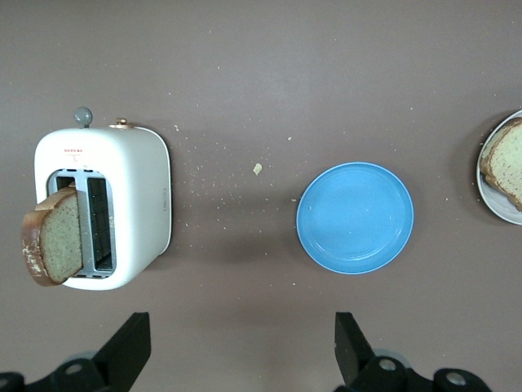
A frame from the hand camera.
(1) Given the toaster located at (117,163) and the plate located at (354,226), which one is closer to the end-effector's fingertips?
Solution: toaster
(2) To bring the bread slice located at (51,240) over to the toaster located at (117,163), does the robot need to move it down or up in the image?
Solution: up
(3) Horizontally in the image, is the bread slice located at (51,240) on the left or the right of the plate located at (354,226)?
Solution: left
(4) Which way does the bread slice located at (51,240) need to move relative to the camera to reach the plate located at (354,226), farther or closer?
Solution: farther
